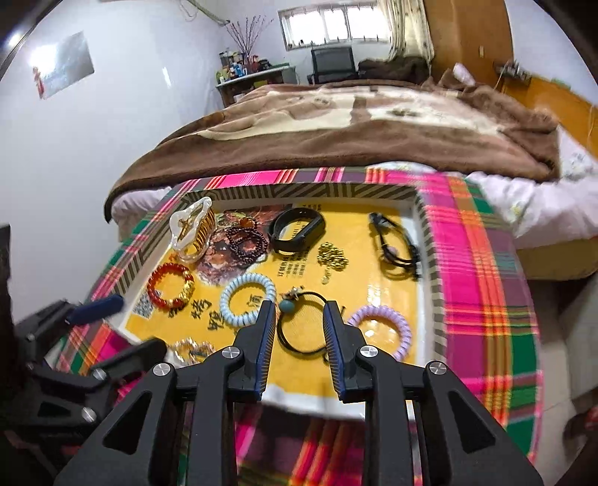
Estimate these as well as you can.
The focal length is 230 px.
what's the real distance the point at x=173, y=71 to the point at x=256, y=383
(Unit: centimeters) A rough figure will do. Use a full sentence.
A string stretched from the point at x=173, y=71 to the point at x=256, y=383 would measure 222 cm.
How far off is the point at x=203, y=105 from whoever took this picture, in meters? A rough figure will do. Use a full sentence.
The camera is separated from the point at x=203, y=105 by 1.73 m.
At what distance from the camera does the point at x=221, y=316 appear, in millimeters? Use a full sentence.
Seen from the camera, the point at x=221, y=316 lies at a depth of 199 mm.
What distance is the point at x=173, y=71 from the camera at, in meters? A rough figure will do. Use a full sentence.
The point at x=173, y=71 is at a depth of 1.28 m.
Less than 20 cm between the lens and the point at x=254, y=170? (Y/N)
N
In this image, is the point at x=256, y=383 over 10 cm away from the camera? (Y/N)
N
